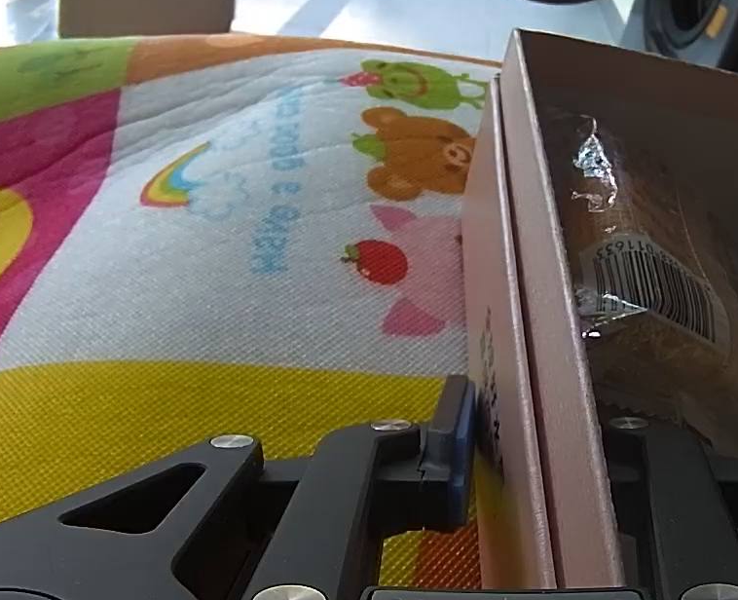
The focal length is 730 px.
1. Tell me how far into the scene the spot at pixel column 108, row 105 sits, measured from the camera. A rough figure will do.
32 cm
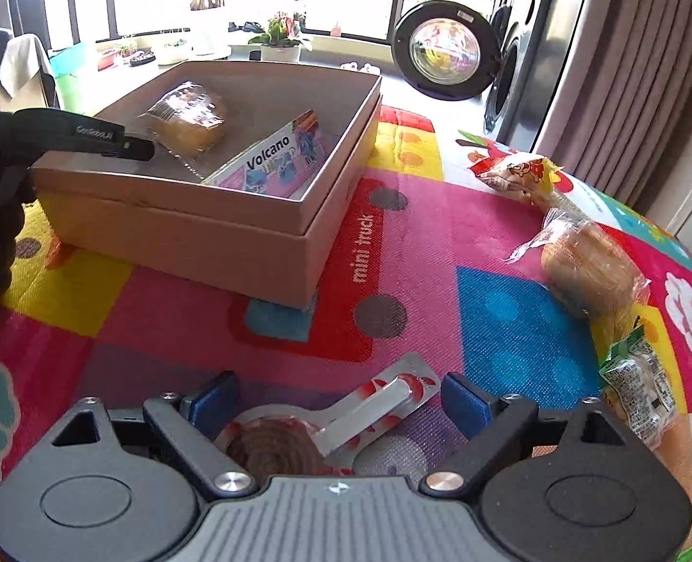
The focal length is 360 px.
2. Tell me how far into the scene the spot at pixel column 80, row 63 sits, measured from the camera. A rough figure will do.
132 cm
